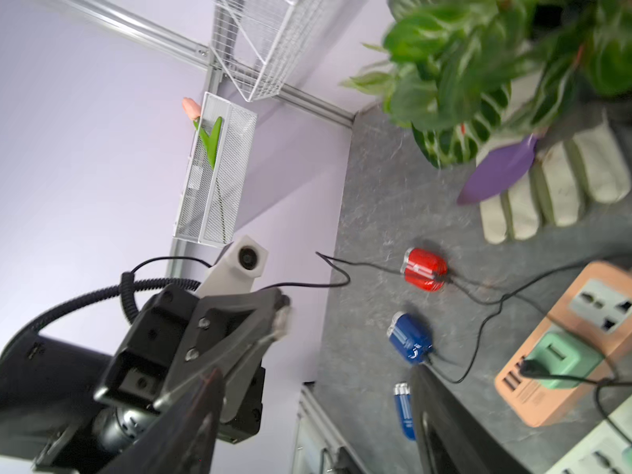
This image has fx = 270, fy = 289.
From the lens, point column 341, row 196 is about 31.3 inches away.
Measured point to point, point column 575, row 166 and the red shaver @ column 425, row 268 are 8.0 inches apart.
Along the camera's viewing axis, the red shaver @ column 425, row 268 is 16.2 inches out.
